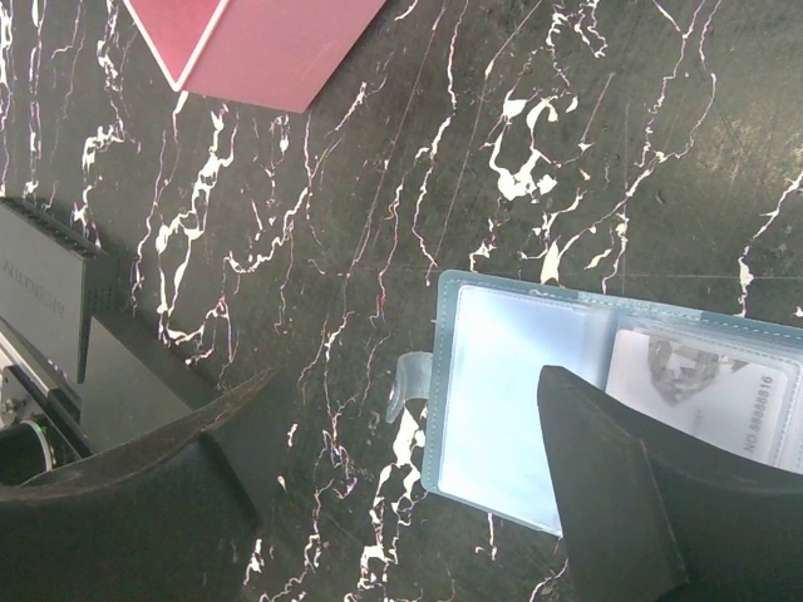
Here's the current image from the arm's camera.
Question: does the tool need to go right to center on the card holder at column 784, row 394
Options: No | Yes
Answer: Yes

